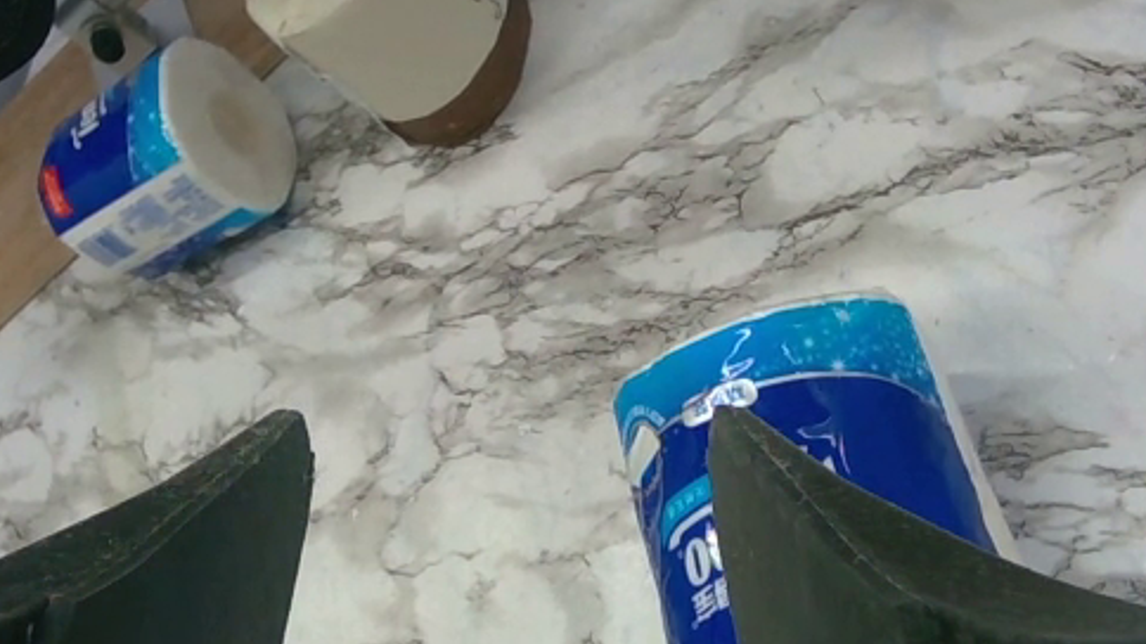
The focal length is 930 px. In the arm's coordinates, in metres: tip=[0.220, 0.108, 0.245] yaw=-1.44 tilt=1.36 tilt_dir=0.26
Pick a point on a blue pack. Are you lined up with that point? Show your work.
Blue pack: pixel (834, 372)
Going straight down, the gripper lands at: (859, 605)
Offset right in the picture ~ 0.025 m (as if seen from straight overhead; perspective puts the point's pixel left of the landing spot)
Offset up in the picture ~ 0.050 m
Picture right, in the arm's axes = (cos(yaw), sin(yaw)) = (cos(-1.44), sin(-1.44)) = (0.130, -0.991)
Picture up, in the arm's axes = (-sin(yaw), cos(yaw)) = (0.991, 0.130)
Move = offset right * picture right + offset up * picture up = 0.025 * (0.130, -0.991) + 0.050 * (0.991, 0.130) = (0.053, -0.018) m
Target = tip + move = (0.220, 0.108) + (0.053, -0.018) = (0.273, 0.090) m
Distance to move = sqrt(0.053**2 + (-0.018)**2) = 0.056 m
Lined up (within 0.02 m)? 0.056 >= 0.02, so no
